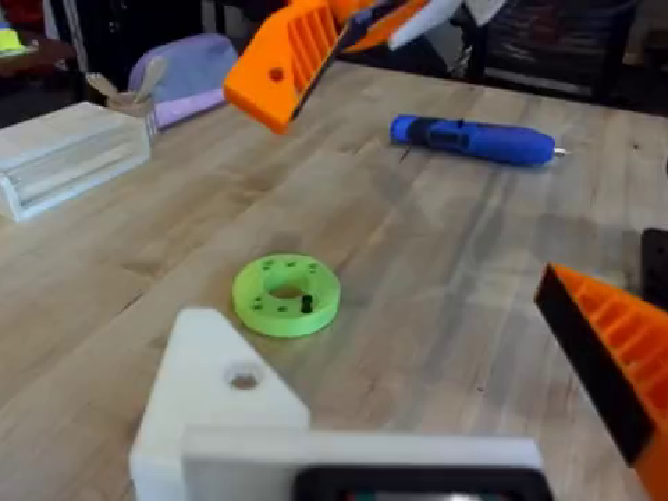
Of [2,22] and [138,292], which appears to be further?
[2,22]

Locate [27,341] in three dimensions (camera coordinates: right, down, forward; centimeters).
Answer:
(-24.1, 7.2, 38.5)

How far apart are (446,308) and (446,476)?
37.4 centimetres

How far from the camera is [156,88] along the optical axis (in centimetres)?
68.7

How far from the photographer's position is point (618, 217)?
57.9cm

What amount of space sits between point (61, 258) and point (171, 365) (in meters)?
0.430

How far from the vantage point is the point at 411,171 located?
65.1 cm

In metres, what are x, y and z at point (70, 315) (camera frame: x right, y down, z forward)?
(-0.220, 0.054, 0.410)

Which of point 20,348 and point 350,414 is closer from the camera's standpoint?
point 350,414

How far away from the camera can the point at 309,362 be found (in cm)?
38.3

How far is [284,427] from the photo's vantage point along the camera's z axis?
0.094 metres

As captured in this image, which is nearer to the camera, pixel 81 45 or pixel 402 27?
pixel 402 27

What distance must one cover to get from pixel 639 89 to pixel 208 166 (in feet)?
5.607

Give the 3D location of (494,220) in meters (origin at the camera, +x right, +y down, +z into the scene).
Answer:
(0.174, -0.032, 0.562)

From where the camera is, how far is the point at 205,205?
0.563m

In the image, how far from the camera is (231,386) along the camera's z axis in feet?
0.341

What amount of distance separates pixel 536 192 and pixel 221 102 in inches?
19.65

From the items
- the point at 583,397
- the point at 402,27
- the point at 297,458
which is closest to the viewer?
the point at 297,458

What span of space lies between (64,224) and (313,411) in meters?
0.347

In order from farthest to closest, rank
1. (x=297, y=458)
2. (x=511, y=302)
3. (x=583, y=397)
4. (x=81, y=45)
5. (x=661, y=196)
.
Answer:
(x=81, y=45) > (x=661, y=196) > (x=511, y=302) > (x=583, y=397) > (x=297, y=458)

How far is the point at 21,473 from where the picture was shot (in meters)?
0.298

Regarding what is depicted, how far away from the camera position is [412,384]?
14.64 inches

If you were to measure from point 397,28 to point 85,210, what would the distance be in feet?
1.266
